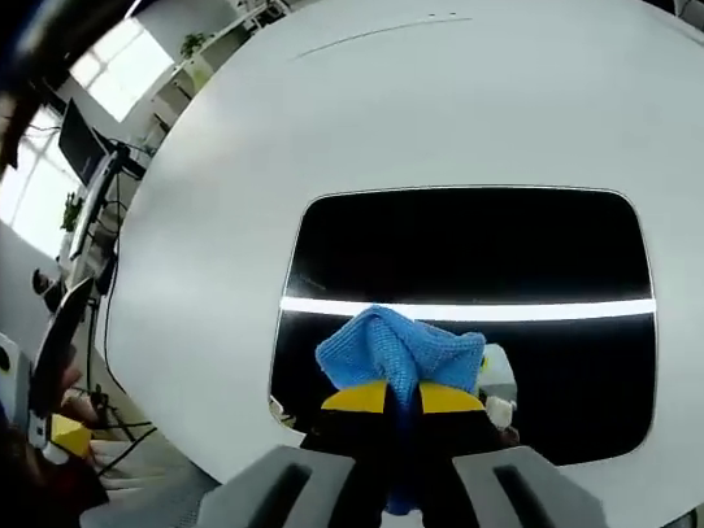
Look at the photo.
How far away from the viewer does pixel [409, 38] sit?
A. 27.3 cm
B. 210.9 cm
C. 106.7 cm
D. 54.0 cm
A

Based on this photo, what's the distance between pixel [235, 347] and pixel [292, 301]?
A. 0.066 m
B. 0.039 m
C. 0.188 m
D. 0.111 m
A

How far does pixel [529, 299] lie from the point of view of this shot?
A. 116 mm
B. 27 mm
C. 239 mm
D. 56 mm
A

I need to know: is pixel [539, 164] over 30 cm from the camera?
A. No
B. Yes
A

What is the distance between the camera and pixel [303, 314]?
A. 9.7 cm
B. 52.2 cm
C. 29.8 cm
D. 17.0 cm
D

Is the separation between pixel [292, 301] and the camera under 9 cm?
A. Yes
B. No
B

